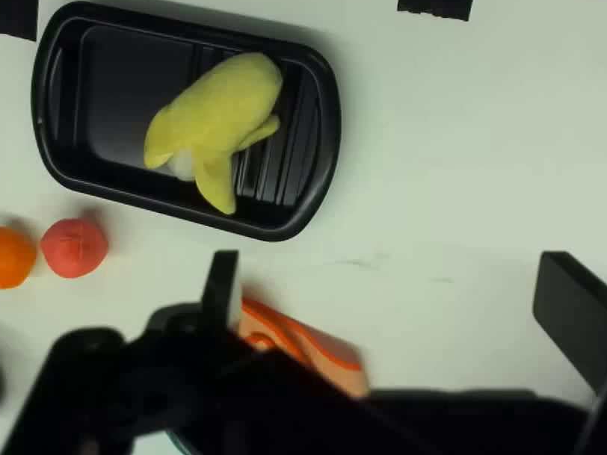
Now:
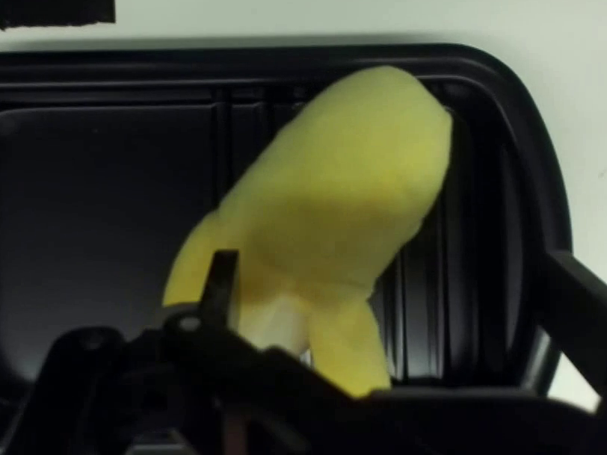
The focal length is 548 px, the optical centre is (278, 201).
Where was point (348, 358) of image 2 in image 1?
[208, 179]
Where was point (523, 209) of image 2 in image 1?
[318, 135]
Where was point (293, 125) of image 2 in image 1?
[208, 73]
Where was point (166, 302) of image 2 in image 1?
[147, 138]
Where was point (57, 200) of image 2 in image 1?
[117, 75]
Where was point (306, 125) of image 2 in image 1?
[210, 76]
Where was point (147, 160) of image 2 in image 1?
[160, 65]
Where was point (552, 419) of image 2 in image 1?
on the gripper
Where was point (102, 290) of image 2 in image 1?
[132, 123]
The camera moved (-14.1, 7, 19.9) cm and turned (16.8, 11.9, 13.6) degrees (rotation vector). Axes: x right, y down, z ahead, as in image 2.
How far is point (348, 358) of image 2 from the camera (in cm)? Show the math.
In image 1: (208, 179)
Lens distortion: small
Without the rotation = (208, 179) rotated by (-16.8, -11.9, -13.6) degrees = (99, 378)
Parallax in x = 99 - 348 = -249 px
Pixels from centre = 99 - 278 = -179 px
Depth = (focal length * move right - pixels from centre * move ahead) / parallax = (548 * (-14.1) - (-179) * 19.9) / (-249) = (-7726.8 - (-3562.1)) / (-249) = -4164.7 / (-249) = 16.7 cm
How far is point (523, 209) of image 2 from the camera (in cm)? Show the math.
In image 1: (318, 135)
Lens distortion: small
Without the rotation = (318, 135) rotated by (-16.8, -11.9, -13.6) degrees = (206, 302)
Parallax in x = 206 - 523 = -317 px
Pixels from centre = 206 - 278 = -72 px
Depth = (focal length * move right - pixels from centre * move ahead) / parallax = (548 * (-14.1) - (-72) * 19.9) / (-317) = (-7726.8 - (-1432.8)) / (-317) = -6294 / (-317) = 19.9 cm
